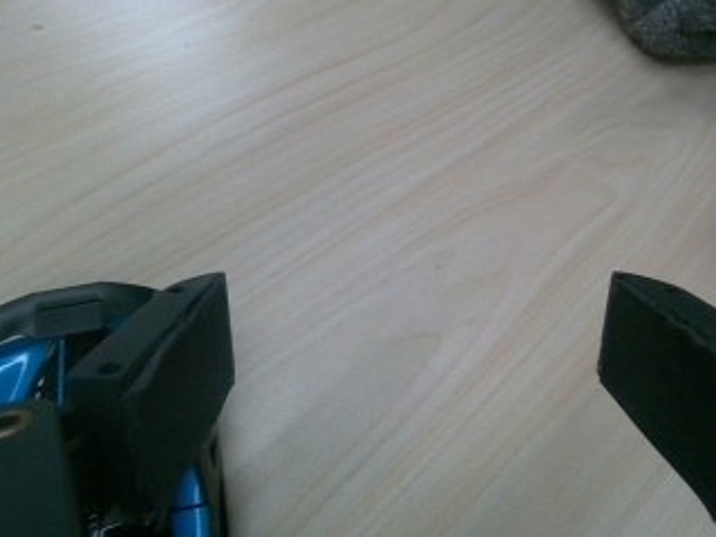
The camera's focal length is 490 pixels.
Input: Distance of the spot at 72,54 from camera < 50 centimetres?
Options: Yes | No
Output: Yes
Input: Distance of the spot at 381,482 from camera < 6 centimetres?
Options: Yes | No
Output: No
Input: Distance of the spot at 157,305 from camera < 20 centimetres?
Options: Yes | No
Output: Yes
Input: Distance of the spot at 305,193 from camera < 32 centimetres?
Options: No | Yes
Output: Yes
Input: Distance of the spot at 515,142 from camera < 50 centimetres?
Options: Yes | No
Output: Yes
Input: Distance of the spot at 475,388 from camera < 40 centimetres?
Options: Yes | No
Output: Yes
